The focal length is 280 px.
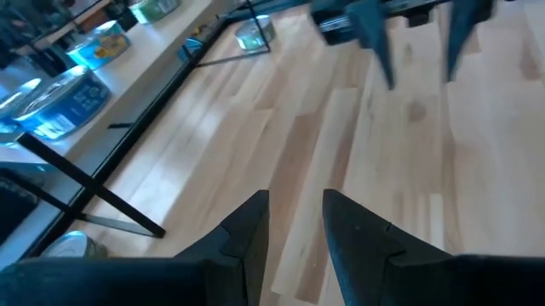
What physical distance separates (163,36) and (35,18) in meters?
3.731

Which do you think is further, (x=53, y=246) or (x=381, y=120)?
(x=53, y=246)

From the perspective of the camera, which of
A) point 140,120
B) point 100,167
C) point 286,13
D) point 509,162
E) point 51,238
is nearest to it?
point 509,162

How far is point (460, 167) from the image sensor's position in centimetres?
24.9

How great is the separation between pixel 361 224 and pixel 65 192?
0.536m

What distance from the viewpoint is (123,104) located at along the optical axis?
0.952ft

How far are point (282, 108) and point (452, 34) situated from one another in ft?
0.805

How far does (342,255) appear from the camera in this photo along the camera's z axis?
8.4 centimetres

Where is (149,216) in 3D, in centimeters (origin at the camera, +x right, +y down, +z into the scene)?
(-16.9, 8.3, 37.2)

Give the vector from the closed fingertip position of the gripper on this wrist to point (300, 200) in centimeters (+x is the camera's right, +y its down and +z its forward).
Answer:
(1.7, 2.9, 18.4)

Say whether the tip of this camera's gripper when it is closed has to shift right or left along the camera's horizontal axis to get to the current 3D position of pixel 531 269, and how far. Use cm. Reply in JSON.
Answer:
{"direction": "right", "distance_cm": 2.3}

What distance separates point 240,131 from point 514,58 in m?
0.347

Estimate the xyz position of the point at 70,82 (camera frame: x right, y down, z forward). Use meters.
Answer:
(-0.203, -0.073, 0.271)

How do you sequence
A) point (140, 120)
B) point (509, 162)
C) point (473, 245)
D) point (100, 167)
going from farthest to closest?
point (140, 120), point (100, 167), point (509, 162), point (473, 245)

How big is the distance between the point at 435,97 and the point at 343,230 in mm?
297

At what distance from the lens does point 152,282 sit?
0.116ft

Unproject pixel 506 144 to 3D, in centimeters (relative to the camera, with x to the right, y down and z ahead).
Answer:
(20.9, -0.9, 24.6)

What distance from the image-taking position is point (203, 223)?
0.327 m

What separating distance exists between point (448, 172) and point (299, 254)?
15.6 centimetres

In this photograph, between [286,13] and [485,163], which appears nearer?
[485,163]

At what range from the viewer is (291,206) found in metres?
0.294

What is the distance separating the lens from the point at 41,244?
39.8 cm

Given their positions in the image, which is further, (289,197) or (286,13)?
(286,13)

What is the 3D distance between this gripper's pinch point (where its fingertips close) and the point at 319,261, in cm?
15.7

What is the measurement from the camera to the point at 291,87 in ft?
1.444

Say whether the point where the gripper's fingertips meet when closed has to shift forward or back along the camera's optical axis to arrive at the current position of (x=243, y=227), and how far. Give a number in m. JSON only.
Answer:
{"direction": "back", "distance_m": 0.037}

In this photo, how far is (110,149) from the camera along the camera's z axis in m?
0.503
